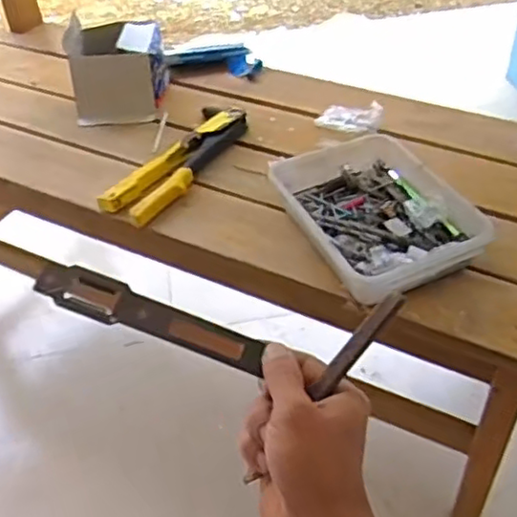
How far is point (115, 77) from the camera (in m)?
0.932
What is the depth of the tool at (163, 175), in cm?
85.4
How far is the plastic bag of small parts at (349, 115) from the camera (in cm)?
90.9
